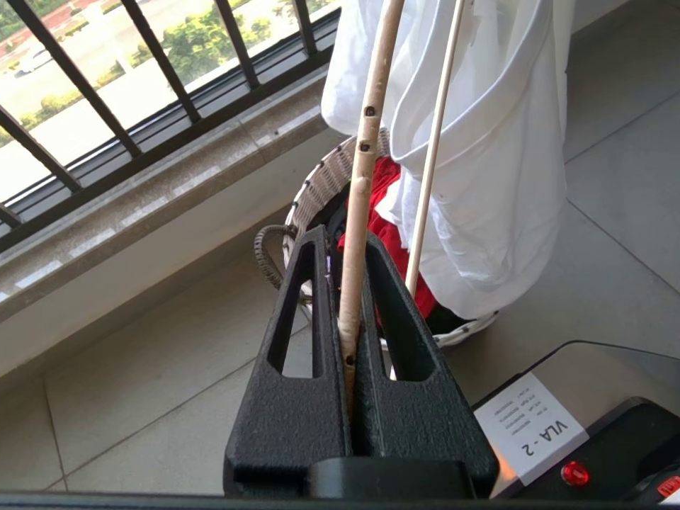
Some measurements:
Operator: Less than 40 centimeters from the camera: is that where the point at (113, 290) is?
a: No b: Yes
Robot: a
Operator: The point at (57, 434) and the point at (471, 291): which one is nearer to the camera?
a: the point at (471, 291) b: the point at (57, 434)
Robot: a
Operator: How far does the camera sit from the point at (3, 395)?
a: 60.0 centimeters b: 34.1 centimeters c: 105.6 centimeters d: 19.4 centimeters
Robot: c
Operator: distance the point at (3, 395) and the point at (130, 437)
a: 38.3 centimeters b: 24.6 centimeters c: 15.7 centimeters d: 59.8 centimeters
Robot: a
Operator: Let me know the depth of the point at (10, 327).
a: 60.8 centimeters b: 40.6 centimeters c: 91.1 centimeters
Robot: c
Operator: distance from the point at (212, 278) to the point at (10, 327)?
a: 94.7 centimeters b: 45.4 centimeters c: 21.8 centimeters
Robot: b
Operator: depth from camera for the point at (130, 437)
a: 657.2 centimeters b: 347.8 centimeters c: 184.0 centimeters d: 97.4 centimeters
Robot: d
